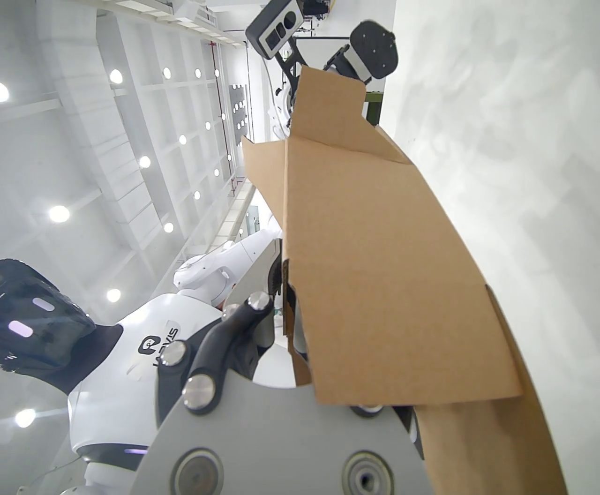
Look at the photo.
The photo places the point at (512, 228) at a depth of 21.2cm.
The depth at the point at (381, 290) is 7.4cm.
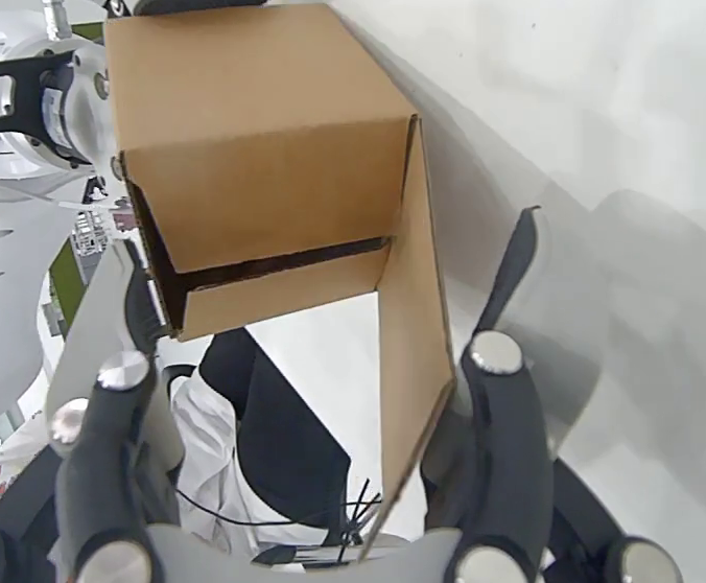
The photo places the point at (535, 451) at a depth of 7.4cm.
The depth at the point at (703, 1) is 8.0cm.
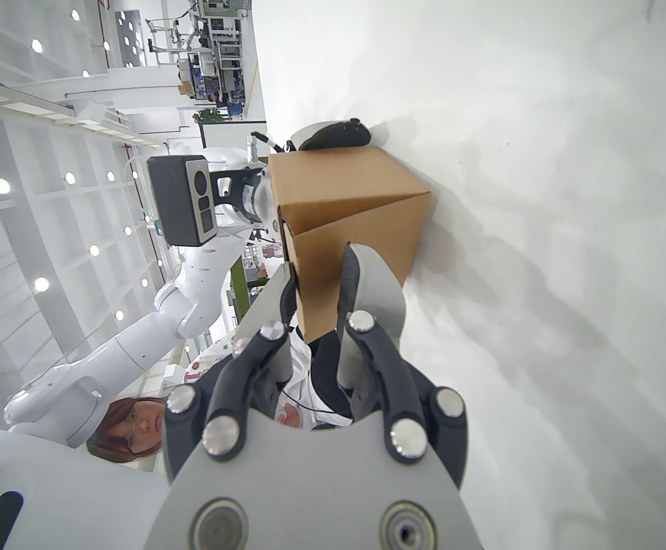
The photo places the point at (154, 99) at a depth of 468.8cm.
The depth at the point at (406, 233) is 14.1cm.
